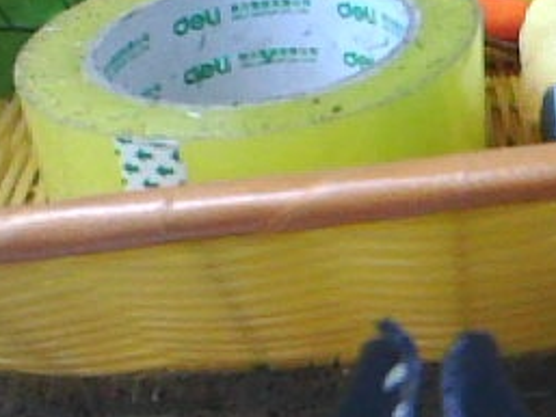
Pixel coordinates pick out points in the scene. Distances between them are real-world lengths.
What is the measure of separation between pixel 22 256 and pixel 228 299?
3.6cm

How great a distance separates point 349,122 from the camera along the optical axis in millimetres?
211

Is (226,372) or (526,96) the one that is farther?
(526,96)

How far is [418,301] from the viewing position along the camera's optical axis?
19.1 centimetres

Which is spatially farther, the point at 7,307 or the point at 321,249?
the point at 7,307

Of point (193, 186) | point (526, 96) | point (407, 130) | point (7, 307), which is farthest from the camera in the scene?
point (526, 96)

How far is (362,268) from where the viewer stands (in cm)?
18.0

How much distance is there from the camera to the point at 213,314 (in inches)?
7.74

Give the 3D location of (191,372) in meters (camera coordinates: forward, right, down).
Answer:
(0.231, -0.018, 0.034)

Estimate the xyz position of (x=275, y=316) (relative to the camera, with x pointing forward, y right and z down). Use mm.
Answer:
(197, 0, 20)

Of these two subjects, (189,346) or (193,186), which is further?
(189,346)

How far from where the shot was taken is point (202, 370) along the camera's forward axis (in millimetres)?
230

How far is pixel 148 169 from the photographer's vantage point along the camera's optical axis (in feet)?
0.71

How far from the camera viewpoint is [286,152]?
0.691ft

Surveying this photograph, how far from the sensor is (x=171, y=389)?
23.5 cm

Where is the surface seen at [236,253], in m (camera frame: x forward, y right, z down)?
(0.175, -0.006, 0.007)

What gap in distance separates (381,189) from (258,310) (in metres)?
0.04

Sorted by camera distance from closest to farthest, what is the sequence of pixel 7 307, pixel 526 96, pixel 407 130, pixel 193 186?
pixel 193 186 → pixel 7 307 → pixel 407 130 → pixel 526 96

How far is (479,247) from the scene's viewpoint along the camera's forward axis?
17.3 centimetres

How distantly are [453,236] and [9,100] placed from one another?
202 mm

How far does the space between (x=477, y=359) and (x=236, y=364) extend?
0.12 m

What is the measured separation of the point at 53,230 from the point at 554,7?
0.18 meters
